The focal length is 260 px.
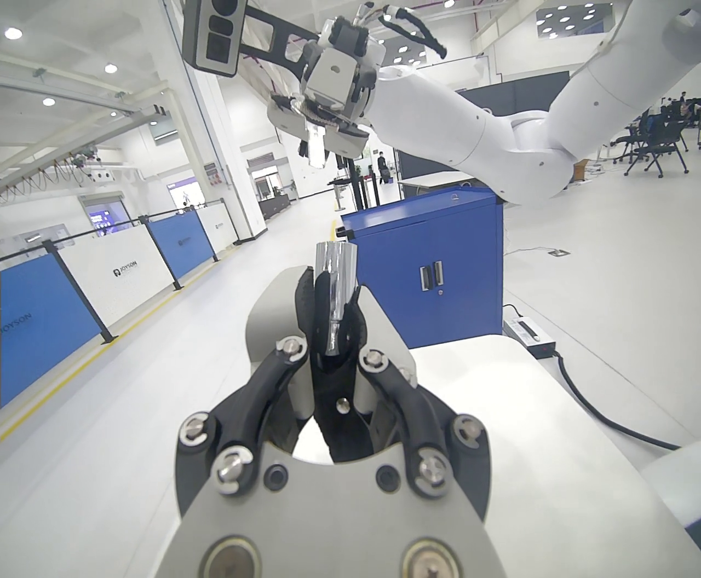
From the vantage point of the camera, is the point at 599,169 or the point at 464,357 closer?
the point at 464,357

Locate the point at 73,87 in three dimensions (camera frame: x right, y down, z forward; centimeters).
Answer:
(-433.7, -341.3, 383.2)

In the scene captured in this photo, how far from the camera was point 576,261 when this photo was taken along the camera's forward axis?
77.80 inches

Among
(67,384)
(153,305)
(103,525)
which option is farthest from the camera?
(153,305)

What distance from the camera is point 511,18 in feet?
15.157

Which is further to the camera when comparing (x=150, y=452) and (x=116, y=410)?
(x=116, y=410)

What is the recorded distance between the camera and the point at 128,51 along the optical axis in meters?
4.115

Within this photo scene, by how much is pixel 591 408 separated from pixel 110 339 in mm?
3959

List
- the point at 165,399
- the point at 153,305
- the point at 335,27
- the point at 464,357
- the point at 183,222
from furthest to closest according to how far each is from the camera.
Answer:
the point at 183,222, the point at 153,305, the point at 165,399, the point at 464,357, the point at 335,27

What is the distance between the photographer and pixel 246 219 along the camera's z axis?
574.4 centimetres

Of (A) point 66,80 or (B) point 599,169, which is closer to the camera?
(A) point 66,80

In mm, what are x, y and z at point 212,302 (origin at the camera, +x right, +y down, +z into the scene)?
(-1481, 112, 3136)

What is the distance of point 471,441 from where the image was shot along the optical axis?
6.8cm

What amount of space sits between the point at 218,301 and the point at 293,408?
3.337 m

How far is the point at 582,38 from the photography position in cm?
436.5

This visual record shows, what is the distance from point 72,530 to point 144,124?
696.7 cm

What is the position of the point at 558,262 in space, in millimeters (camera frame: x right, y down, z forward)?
(1815, -254, 2056)

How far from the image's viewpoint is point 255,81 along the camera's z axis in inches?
235.17

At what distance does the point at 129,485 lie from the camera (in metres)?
1.106

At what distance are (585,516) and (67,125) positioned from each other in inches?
301.19

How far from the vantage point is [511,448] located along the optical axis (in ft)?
1.196

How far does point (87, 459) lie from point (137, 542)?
0.740 meters

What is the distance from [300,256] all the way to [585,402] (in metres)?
3.461
